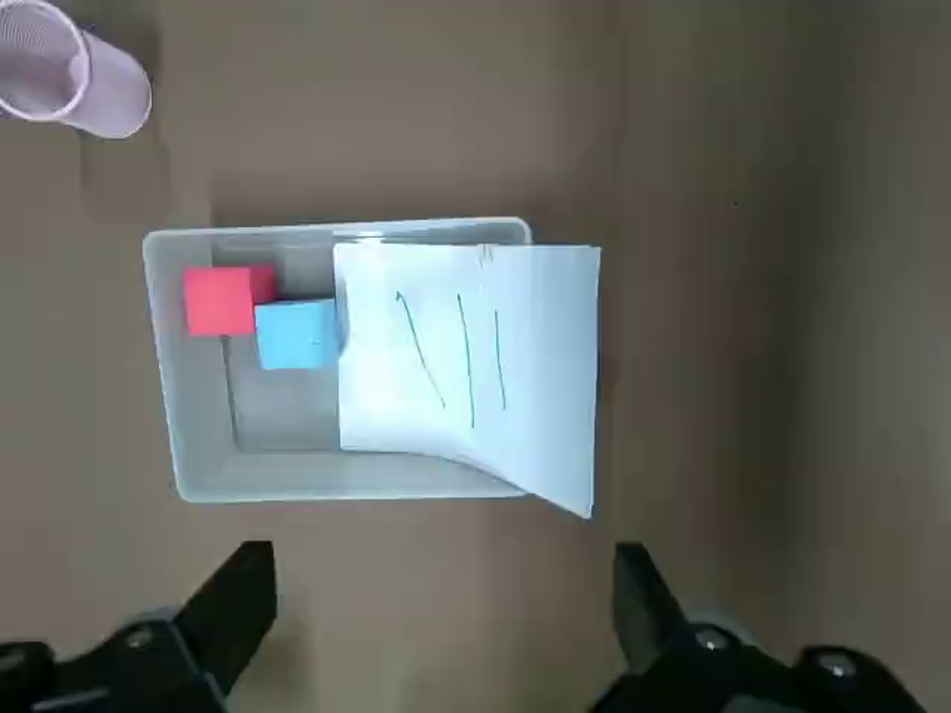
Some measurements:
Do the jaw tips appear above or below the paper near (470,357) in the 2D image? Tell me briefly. In the 2D image, the jaw tips are below the paper near (470,357).
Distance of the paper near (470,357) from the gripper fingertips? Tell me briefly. It measures 0.428 m.
